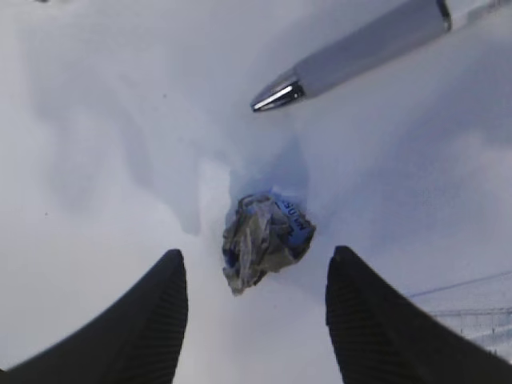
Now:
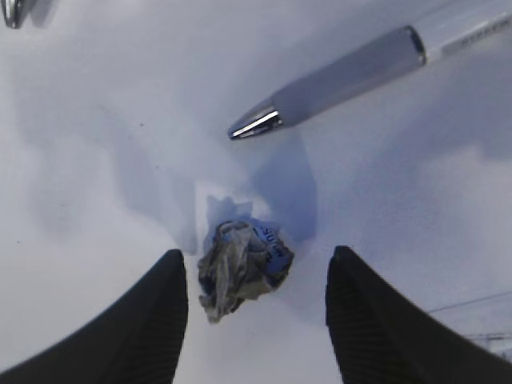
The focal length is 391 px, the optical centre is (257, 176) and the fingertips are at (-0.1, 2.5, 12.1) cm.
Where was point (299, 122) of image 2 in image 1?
[321, 94]
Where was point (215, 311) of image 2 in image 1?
[239, 282]
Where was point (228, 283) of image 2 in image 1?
[251, 256]
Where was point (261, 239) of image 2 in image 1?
[283, 213]
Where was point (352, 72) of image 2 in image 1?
[376, 40]
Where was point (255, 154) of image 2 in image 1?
[276, 128]
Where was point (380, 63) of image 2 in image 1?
[405, 30]
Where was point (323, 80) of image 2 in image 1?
[346, 49]
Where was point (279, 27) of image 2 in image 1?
out of view
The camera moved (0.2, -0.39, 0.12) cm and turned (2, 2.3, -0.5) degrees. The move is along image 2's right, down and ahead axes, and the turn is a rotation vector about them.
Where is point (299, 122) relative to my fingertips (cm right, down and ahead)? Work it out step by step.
Match in image 1: (321, 94)
Lens distortion: small
Corrected for the turn = (321, 94) rotated by (-2, -2.3, 0.5) degrees = (305, 109)
Shift in y = 109 - 122 = -13 px
Pixels from centre = 109 - 176 = -67 px
Depth = (focal length * move down - pixels from centre * move ahead) / shift = (391 * (-0.39) - (-67) * 0.12) / (-13) = (-152.49 - (-8.04)) / (-13) = -144.45 / (-13) = 11.1 cm
Right of the camera = (x - centre x) * depth / focal length = (299 - 257) * 11.1 / 391 = 1.2 cm
Down from the camera = (y - centre y) * depth / focal length = (122 - 176) * 11.1 / 391 = -1.5 cm
Offset = (right, down, depth) - fingertips = (1.2, -1.5, 11.1) - (-0.1, 2.5, 12.1) = (1.3, -4.0, -1.0) cm
Is that point where the fingertips would close? no
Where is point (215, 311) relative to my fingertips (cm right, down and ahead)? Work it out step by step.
Match in image 1: (239, 282)
Lens distortion: small
Corrected for the turn = (239, 282) rotated by (-2, -2.3, 0.5) degrees = (222, 297)
Shift in y = 297 - 311 = -14 px
Pixels from centre = 297 - 176 = 121 px
Depth = (focal length * move down - pixels from centre * move ahead) / shift = (391 * (-0.39) - 121 * 0.12) / (-14) = (-152.49 - 14.52) / (-14) = -167.01 / (-14) = 11.9 cm
Right of the camera = (x - centre x) * depth / focal length = (215 - 257) * 11.9 / 391 = -1.3 cm
Down from the camera = (y - centre y) * depth / focal length = (311 - 176) * 11.9 / 391 = 4.1 cm
Offset = (right, down, depth) - fingertips = (-1.3, 4.1, 11.9) - (-0.1, 2.5, 12.1) = (-1.2, 1.6, -0.2) cm
Is that point where the fingertips would close? maybe
